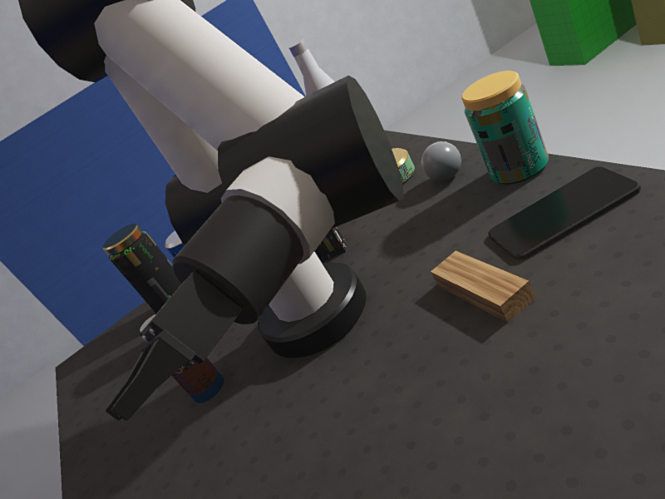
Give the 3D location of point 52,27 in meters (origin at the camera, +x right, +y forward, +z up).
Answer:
(-0.244, 0.492, 0.194)

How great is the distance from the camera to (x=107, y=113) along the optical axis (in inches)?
46.84

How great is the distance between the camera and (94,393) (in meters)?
0.832

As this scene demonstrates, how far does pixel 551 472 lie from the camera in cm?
40.9

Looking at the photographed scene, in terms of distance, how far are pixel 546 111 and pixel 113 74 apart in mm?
2491

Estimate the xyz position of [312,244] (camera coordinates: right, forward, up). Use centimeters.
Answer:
(-1.4, 41.7, 0.3)

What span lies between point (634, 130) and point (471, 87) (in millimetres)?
1791

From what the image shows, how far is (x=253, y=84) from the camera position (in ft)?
1.454

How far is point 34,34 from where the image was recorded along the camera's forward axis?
0.497m

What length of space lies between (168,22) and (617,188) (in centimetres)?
48.5

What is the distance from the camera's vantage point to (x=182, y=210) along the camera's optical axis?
0.585 metres

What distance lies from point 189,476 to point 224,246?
33.2 centimetres

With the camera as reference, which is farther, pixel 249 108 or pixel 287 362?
pixel 287 362

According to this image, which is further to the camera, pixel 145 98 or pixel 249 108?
pixel 145 98

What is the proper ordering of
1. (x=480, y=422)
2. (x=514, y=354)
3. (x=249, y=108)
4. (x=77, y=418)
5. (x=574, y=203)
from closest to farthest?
(x=249, y=108) → (x=480, y=422) → (x=514, y=354) → (x=574, y=203) → (x=77, y=418)

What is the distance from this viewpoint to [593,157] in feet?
7.125

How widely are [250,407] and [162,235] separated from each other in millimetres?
769

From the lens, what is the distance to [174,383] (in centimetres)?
74.8

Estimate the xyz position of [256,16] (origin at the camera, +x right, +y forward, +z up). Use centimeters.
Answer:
(-17.2, 127.5, 52.7)

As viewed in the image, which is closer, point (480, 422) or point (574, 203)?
point (480, 422)

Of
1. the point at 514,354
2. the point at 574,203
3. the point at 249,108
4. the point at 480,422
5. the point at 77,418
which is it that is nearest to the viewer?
the point at 249,108

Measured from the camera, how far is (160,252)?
2.914 ft

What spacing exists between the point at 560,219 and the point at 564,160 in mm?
140
